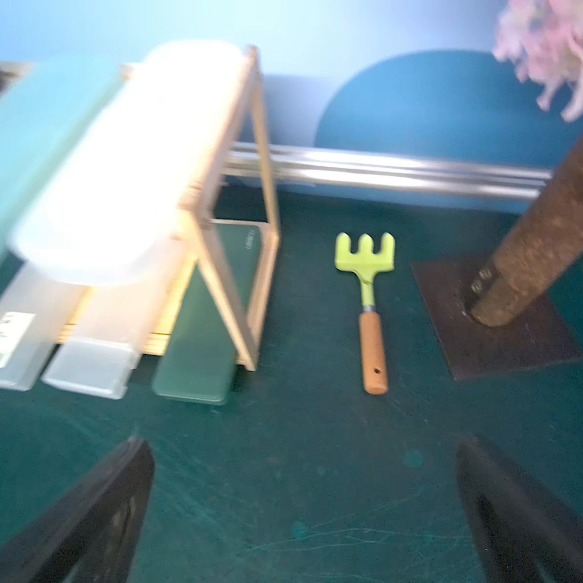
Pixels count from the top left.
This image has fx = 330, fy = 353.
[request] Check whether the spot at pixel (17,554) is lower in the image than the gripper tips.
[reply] Yes.
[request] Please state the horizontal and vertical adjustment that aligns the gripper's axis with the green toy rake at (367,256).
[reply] Right by 0.089 meters, then down by 0.078 meters.
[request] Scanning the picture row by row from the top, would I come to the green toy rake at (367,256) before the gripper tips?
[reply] Yes.
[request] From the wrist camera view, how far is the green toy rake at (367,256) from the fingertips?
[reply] About 0.347 meters.
